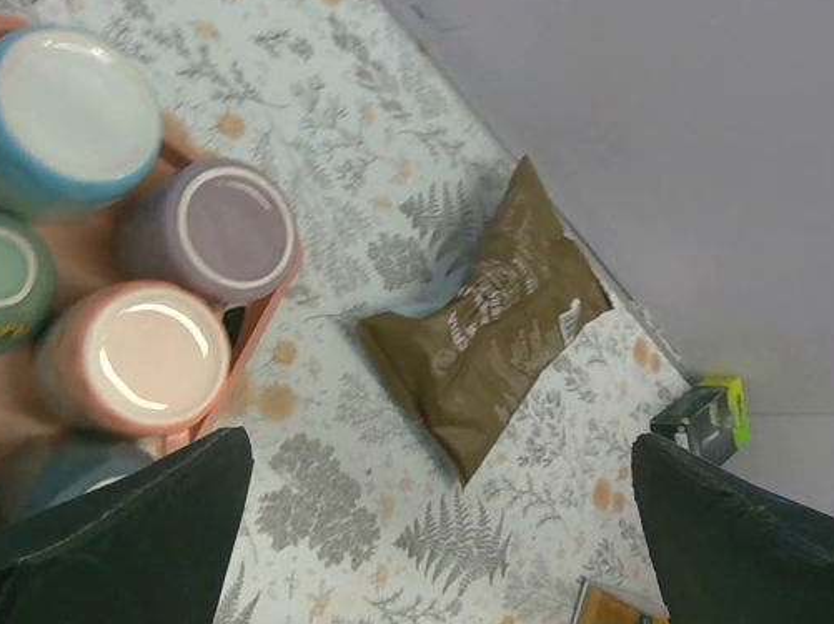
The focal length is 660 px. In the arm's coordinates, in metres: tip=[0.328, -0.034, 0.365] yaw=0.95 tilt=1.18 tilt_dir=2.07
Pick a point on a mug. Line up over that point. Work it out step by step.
Mug: pixel (52, 135)
Going straight down, the gripper lands at: (74, 440)
Offset right in the image ≈ -0.027 m
Offset up in the image ≈ 0.143 m
Image right, in the arm's axes = (cos(yaw), sin(yaw)) = (cos(0.95), sin(0.95)) = (0.582, 0.813)
Image up, in the arm's axes = (-sin(yaw), cos(yaw)) = (-0.813, 0.582)
Move = offset right × image right + offset up × image up = -0.027 × (0.582, 0.813) + 0.143 × (-0.813, 0.582) = (-0.132, 0.061) m
New position = tip + move = (0.328, -0.034) + (-0.132, 0.061) = (0.196, 0.027) m
Length of the move = √((-0.132)² + 0.061²) = 0.145 m
Lined up before the move (within 0.02 m)? 0.145 ≥ 0.02, so no
